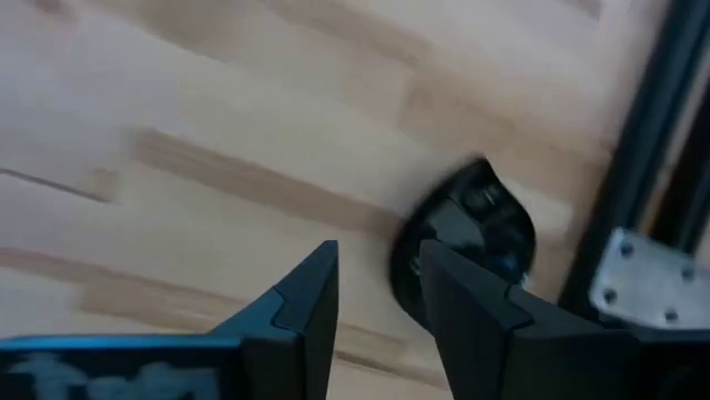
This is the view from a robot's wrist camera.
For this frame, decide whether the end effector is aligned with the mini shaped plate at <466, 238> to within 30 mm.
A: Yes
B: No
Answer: B
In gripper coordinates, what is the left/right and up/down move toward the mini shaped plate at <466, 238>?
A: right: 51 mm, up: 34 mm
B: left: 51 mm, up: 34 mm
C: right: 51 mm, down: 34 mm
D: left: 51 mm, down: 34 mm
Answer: C
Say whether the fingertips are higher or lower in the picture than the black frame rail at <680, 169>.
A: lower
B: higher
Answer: A
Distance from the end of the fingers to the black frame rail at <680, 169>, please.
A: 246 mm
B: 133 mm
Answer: A
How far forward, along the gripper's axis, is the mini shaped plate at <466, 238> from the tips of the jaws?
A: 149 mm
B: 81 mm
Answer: B
